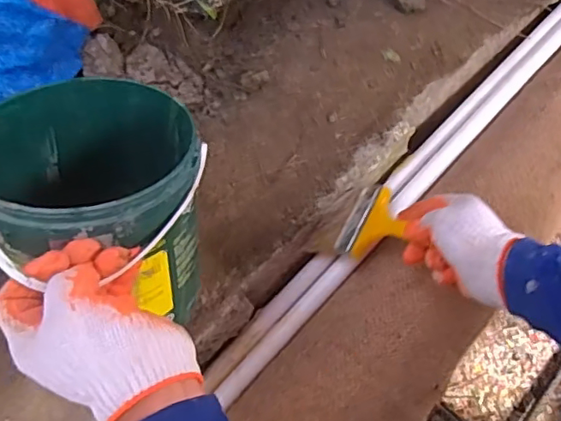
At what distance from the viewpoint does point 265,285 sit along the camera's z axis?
72.2 cm

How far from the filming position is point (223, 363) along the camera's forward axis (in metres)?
0.685

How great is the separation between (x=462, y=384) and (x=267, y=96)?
0.488 meters

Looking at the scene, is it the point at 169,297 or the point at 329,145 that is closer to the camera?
the point at 169,297

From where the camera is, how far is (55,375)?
382 mm

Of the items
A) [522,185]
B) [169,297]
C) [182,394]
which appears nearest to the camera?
[182,394]

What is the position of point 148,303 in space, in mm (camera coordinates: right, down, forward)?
(-112, 79, 510)

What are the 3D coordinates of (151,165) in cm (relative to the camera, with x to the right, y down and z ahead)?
(-12.6, -4.7, 56.9)

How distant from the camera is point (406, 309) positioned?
61.6 cm

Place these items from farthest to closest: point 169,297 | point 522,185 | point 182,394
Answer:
point 522,185
point 169,297
point 182,394

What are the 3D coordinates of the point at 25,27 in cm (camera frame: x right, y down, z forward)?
(-26.5, -19.4, 60.5)

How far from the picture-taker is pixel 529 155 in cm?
67.1

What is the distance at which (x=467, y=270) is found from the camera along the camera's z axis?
0.495 metres

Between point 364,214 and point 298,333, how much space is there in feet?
0.526

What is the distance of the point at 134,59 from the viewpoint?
722 mm

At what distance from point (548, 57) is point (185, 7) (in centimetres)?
51.9

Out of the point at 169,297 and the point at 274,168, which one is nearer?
the point at 169,297

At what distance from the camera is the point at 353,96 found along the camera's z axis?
72.6 centimetres

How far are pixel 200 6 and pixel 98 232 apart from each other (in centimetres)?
39.9

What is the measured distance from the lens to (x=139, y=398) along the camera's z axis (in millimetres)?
369

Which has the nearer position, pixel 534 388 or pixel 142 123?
pixel 142 123

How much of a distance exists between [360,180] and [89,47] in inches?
14.40

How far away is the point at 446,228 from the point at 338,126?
0.258 meters
